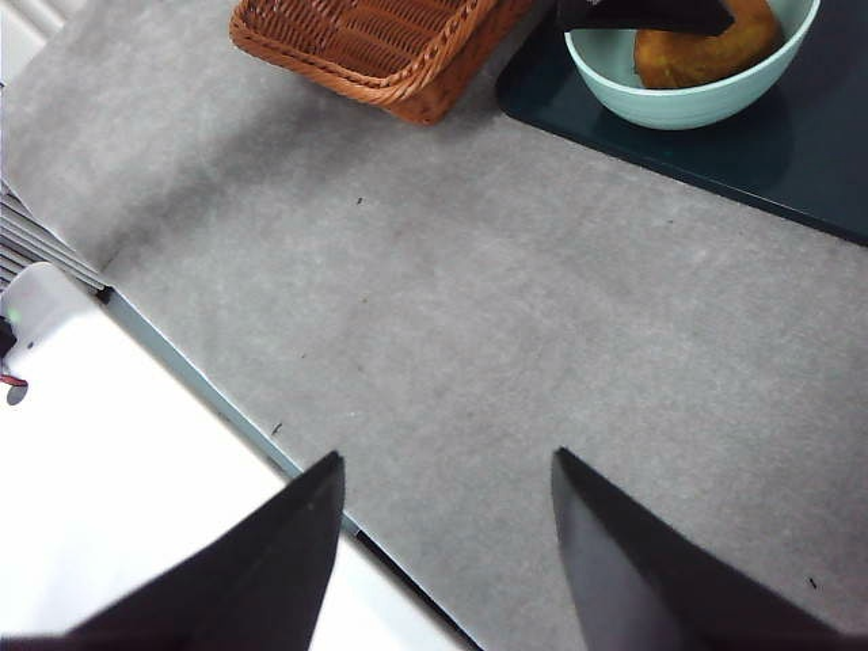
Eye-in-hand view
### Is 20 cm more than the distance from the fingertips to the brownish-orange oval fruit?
No

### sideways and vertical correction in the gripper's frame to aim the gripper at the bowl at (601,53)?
8.8 cm to the right, 8.9 cm up

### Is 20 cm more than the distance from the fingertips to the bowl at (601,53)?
No

